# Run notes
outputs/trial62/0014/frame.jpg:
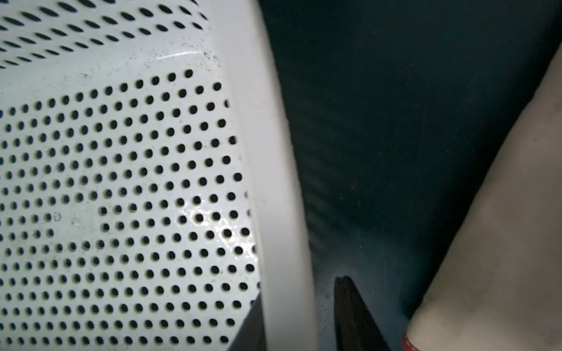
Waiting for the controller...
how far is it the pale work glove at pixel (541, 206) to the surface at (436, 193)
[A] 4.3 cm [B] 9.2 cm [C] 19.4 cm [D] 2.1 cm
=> A
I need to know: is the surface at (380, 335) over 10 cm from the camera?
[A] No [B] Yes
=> A
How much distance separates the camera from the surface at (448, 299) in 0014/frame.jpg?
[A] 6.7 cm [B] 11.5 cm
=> B
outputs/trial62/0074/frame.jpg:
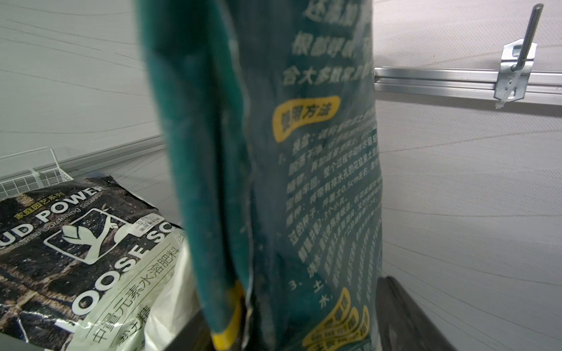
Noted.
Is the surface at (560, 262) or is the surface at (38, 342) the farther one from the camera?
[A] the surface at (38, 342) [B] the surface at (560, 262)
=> B
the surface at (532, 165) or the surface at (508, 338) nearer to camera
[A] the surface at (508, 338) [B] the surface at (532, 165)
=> B
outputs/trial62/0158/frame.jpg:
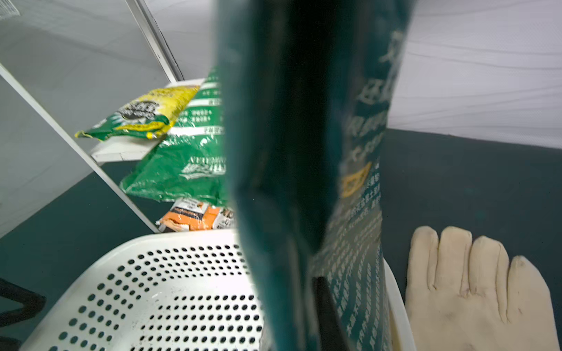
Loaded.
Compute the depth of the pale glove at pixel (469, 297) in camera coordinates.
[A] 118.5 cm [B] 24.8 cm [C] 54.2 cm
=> B
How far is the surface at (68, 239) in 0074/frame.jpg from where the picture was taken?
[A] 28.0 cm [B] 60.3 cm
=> A
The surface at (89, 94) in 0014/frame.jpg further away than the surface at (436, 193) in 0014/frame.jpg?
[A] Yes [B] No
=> A
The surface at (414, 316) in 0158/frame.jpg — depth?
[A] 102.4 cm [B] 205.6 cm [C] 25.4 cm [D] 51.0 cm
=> C
